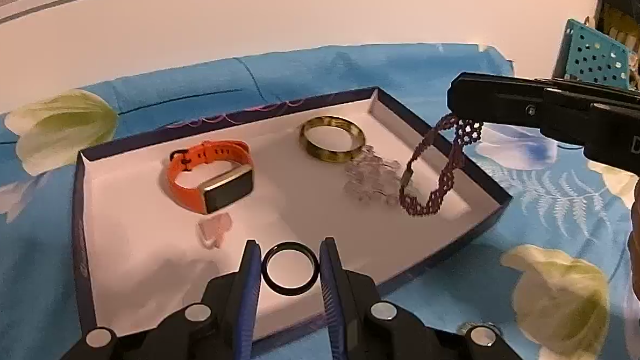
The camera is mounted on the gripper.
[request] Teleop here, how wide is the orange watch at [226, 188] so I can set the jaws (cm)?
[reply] 6.1
